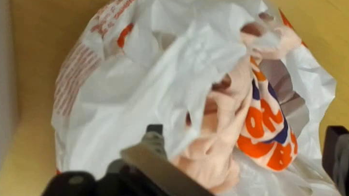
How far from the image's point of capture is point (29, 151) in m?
0.425

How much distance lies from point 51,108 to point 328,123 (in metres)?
0.375

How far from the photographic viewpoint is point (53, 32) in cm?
39.0

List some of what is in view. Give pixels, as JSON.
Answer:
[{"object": "peach shirt", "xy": [214, 147]}]

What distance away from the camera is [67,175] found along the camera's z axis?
0.110m

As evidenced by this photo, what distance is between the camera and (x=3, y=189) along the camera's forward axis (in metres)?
0.432

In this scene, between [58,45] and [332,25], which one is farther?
[332,25]

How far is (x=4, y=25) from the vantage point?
1.091 ft

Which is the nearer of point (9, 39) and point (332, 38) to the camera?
point (9, 39)

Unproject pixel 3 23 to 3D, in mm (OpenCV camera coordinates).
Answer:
(-154, -68, 320)

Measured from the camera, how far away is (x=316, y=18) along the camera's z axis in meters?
0.451

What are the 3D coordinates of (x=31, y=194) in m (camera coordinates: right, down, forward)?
(-0.177, 0.119, 0.441)

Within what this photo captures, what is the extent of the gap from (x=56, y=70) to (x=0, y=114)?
0.393 ft

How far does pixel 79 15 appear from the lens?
1.281ft

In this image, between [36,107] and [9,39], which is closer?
[9,39]

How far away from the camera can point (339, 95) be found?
0.492 metres

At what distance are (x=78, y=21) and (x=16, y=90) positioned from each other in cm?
10.3

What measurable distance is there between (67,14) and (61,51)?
0.042 metres
